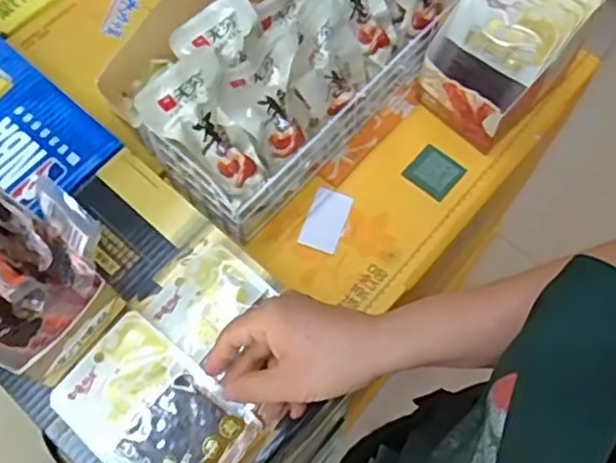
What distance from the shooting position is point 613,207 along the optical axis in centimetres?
195.1

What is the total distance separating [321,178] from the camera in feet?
2.052

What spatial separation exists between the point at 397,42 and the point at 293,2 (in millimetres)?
119

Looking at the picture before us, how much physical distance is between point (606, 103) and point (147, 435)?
5.792 feet

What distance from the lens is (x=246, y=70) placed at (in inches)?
18.72

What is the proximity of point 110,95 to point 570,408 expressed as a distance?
53.8 cm

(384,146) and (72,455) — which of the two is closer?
(72,455)

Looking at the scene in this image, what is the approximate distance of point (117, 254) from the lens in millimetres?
543

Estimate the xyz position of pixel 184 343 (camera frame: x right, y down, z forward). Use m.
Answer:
(-0.095, 0.086, 0.511)

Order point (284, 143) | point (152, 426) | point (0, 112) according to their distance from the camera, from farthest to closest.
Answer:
point (0, 112)
point (284, 143)
point (152, 426)

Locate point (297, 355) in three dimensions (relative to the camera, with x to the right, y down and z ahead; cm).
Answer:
(-0.7, 7.8, 41.7)

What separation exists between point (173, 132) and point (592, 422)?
37.1 centimetres

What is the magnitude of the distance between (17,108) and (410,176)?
1.214ft

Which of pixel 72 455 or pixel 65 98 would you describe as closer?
pixel 72 455

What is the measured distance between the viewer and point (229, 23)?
53.9 cm

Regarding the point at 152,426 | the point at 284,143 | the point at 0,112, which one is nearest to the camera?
the point at 152,426

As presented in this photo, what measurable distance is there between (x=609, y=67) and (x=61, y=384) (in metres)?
1.770

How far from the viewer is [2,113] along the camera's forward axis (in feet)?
1.982

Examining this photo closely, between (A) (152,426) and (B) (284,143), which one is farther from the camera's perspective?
(B) (284,143)

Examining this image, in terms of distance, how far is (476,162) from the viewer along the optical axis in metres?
0.634

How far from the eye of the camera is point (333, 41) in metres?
0.533

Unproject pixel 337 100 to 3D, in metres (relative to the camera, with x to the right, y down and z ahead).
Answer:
(0.026, -0.115, 0.578)

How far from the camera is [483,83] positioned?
60.3cm
